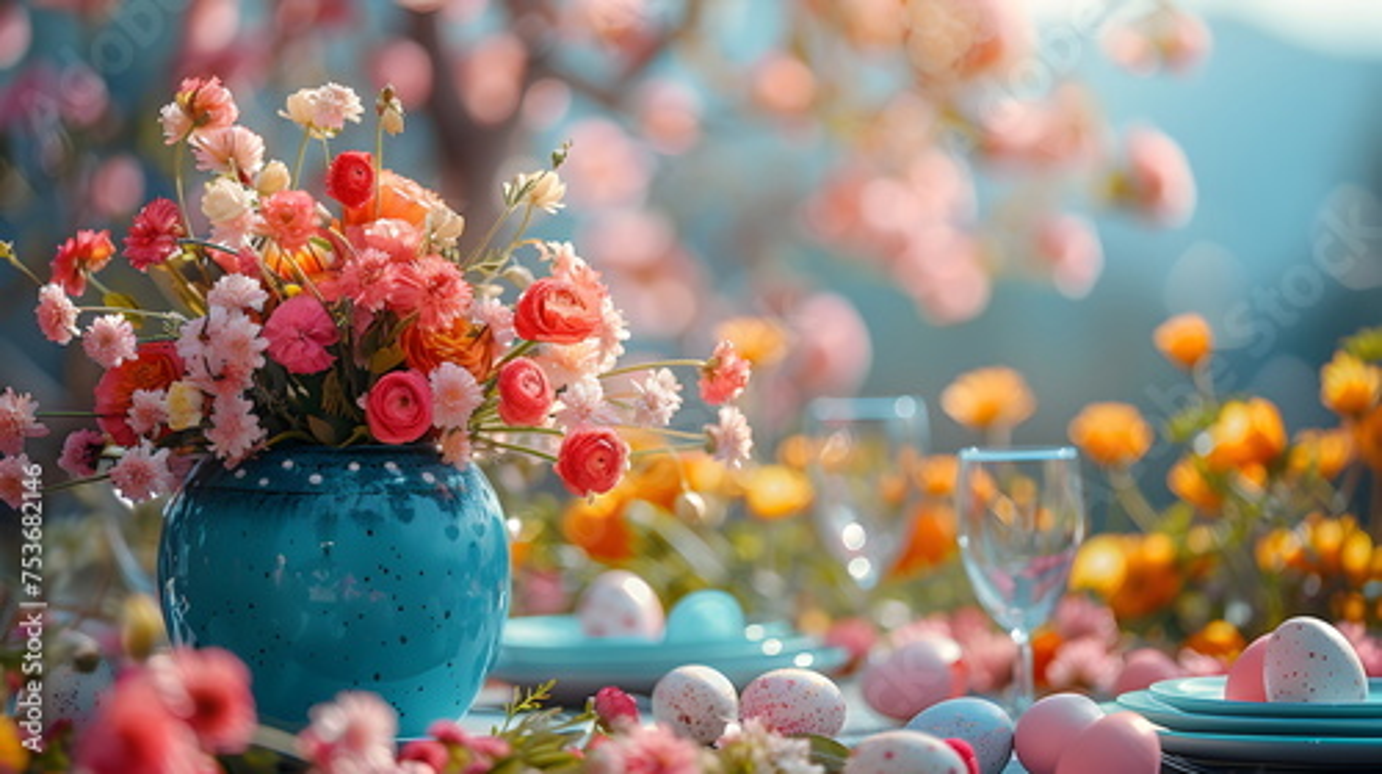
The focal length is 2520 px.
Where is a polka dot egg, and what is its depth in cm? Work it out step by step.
Pixel: (794, 703)
Opposite edges: (742, 697), (844, 709)
Size in pixels = √((844 - 742)² + (709 - 697)²) = 103 px
Real size ≈ 5.6 cm
Depth = focal length · real size / size in pixels = 2520 · 5.6 / 103 = 137.0 cm
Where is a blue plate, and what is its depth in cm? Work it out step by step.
Pixel: (645, 656)
Opposite edges: (496, 662), (847, 656)
Size in pixels = √((847 - 496)² + (662 - 656)²) = 351 px
Real size ≈ 22.7 cm
Depth = focal length · real size / size in pixels = 2520 · 22.7 / 351 = 163.0 cm
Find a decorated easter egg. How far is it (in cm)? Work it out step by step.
Pixel: (913, 678)
Opposite edges: (863, 695), (957, 659)
Size in pixels = √((957 - 863)² + (695 - 659)²) = 101 px
Real size ≈ 6.2 cm
Depth = focal length · real size / size in pixels = 2520 · 6.2 / 101 = 154.7 cm
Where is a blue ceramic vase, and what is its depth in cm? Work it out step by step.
Pixel: (341, 576)
Opposite edges: (161, 545), (507, 606)
Size in pixels = √((507 - 161)² + (606 - 545)²) = 351 px
Real size ≈ 18.4 cm
Depth = focal length · real size / size in pixels = 2520 · 18.4 / 351 = 132.1 cm
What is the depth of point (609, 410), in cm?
136.1
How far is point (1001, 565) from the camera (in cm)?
152.8
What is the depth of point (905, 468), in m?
1.86
